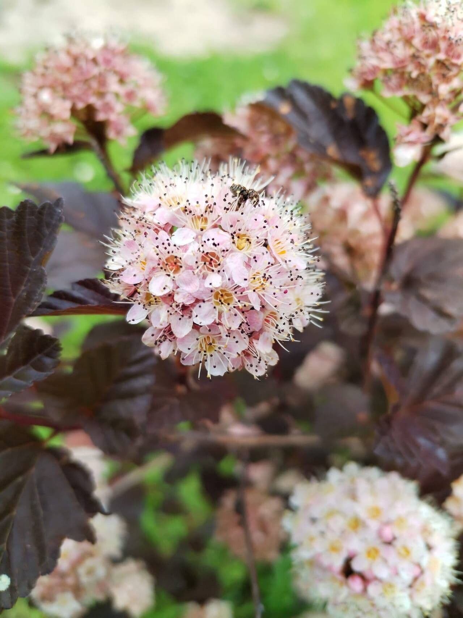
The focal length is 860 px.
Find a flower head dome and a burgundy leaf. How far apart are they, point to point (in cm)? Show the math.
Flower head dome: pixel (215, 267), depth ≈ 17.6 cm
Burgundy leaf: pixel (336, 130), depth ≈ 23.0 cm
Offset across the image ≈ 5.0 cm
Depth offset = 23.0 - 17.6 = 5.4 cm
Straight-line distance = √(offset across the image² + depth offset²) = √(5.0² + 5.4²) = 7.4 cm
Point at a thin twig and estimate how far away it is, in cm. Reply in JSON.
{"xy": [380, 282], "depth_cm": 22.3}
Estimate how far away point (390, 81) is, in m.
0.212
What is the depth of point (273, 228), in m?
0.183
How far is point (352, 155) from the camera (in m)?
0.227
